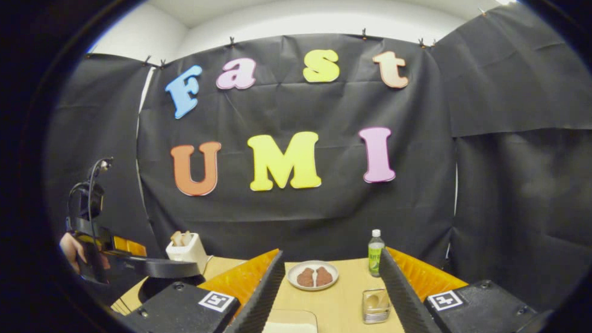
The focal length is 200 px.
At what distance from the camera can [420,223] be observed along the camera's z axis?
0.85 metres

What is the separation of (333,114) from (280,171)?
0.43 m

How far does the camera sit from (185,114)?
3.068 ft

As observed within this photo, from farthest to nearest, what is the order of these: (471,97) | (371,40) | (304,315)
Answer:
(371,40)
(471,97)
(304,315)

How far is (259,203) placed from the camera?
95.4 centimetres

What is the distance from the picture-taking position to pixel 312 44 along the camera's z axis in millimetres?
965

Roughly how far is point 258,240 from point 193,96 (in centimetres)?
98.7

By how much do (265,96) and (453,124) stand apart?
3.544ft

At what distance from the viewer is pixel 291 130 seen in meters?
0.97

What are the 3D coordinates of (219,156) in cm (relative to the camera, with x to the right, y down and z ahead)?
(-40.2, -6.4, 95.7)

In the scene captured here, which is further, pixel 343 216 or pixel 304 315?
pixel 343 216

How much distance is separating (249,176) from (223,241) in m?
0.44

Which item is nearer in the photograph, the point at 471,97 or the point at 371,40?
the point at 471,97

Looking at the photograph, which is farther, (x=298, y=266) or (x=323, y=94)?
(x=323, y=94)

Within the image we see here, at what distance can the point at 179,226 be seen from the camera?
35.27 inches

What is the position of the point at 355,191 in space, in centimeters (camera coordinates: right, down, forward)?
(29.2, 14.3, 92.5)

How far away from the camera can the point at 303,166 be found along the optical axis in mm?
966

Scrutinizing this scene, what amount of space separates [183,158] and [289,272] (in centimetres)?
83.0

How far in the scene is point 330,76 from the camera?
966 mm

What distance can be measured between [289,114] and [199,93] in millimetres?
571

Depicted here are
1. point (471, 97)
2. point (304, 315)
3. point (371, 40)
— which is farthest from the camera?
point (371, 40)

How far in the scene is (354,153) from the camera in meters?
0.94

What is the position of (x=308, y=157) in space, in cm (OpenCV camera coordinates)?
(6.2, -5.1, 96.5)
